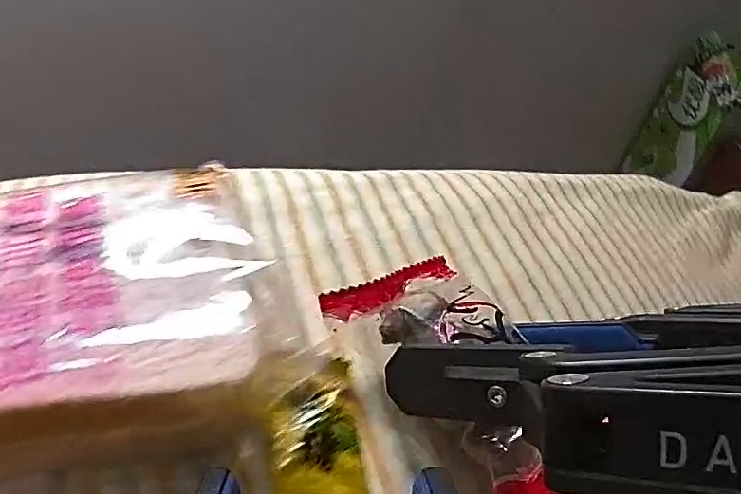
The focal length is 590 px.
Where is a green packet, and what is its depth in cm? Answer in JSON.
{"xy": [702, 103], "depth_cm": 66.8}
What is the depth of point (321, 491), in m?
0.141
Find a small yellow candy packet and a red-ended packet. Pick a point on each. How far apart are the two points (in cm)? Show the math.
Small yellow candy packet: pixel (320, 452), depth ≈ 14.7 cm
Red-ended packet: pixel (415, 311), depth ≈ 16.6 cm
Difference across the image ≈ 4.5 cm
Depth difference = 16.6 − 14.7 = 1.9 cm
Distance = √(difference across the image² + depth difference²) = √(4.5² + 1.9²) = 4.9 cm
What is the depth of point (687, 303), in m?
0.239
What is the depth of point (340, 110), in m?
0.603
